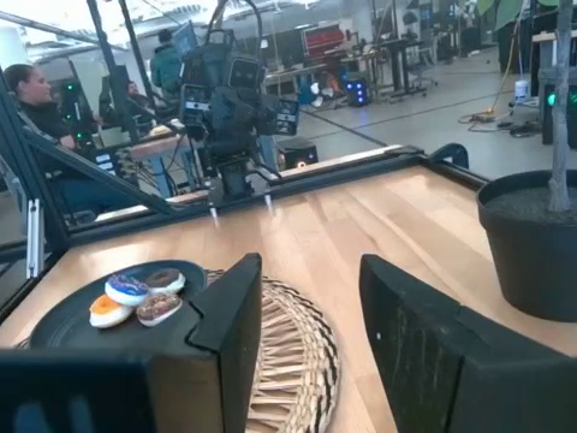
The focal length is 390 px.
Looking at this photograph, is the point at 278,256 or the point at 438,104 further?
the point at 438,104

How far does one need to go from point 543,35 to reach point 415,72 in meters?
1.41

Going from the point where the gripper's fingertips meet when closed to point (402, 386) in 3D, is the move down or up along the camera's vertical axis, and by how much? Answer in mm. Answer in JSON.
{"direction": "down", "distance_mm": 17}

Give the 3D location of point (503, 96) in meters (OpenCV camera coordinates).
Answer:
(2.028, -1.133, 3.758)

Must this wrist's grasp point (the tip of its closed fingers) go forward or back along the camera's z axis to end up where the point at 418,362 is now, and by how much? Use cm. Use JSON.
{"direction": "back", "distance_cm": 3.5}

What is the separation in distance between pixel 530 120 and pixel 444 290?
3.58m

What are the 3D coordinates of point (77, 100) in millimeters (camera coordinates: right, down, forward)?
(-1123, -618, 2007)

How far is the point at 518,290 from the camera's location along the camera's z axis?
0.34 meters

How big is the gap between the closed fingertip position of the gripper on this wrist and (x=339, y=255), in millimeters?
400

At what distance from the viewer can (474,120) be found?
3.62 m

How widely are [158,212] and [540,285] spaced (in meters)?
0.64

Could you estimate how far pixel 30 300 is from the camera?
55.4 centimetres

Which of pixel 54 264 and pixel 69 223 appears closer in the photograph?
pixel 54 264

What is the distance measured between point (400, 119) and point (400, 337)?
4.23 meters

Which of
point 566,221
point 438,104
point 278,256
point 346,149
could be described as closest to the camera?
point 566,221

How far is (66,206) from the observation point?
77.4 centimetres

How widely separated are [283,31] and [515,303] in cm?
414.2

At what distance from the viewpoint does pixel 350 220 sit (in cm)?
59.6

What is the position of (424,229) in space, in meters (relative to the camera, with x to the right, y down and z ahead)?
(0.180, 0.017, 0.526)

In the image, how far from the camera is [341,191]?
0.73 meters

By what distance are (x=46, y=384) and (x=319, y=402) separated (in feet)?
0.95

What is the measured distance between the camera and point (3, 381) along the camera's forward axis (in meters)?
0.03

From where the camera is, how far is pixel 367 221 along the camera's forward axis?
58.0cm

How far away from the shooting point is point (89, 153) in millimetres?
1950

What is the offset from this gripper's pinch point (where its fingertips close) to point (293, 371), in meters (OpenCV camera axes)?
(-0.001, 0.111, 0.216)

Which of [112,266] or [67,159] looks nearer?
[112,266]

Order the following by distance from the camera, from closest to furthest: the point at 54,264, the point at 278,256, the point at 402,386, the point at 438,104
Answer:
the point at 402,386 → the point at 278,256 → the point at 54,264 → the point at 438,104
